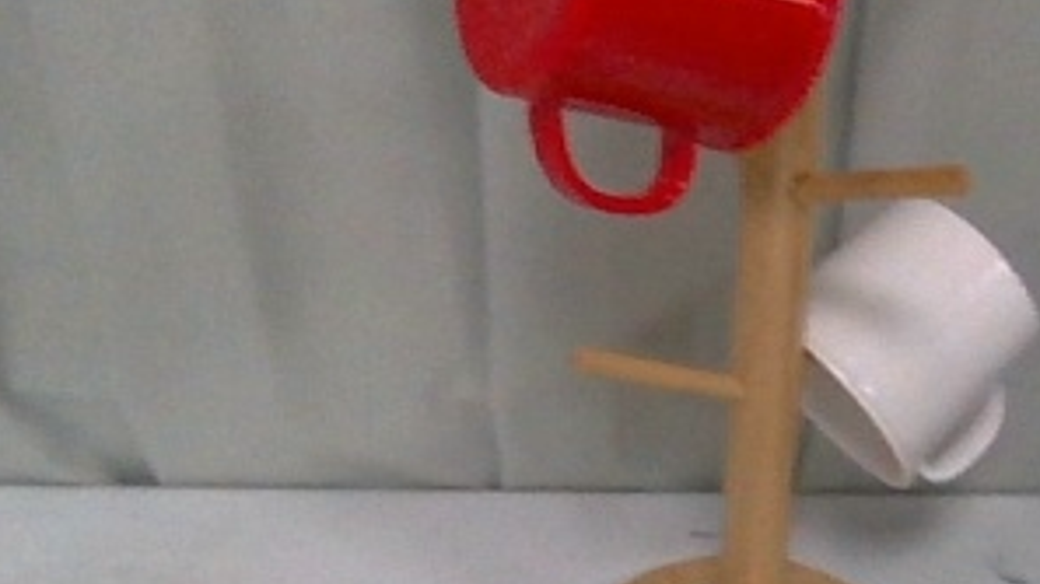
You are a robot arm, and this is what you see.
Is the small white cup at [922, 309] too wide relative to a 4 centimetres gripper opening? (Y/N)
Y
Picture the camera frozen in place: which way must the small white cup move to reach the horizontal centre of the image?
left
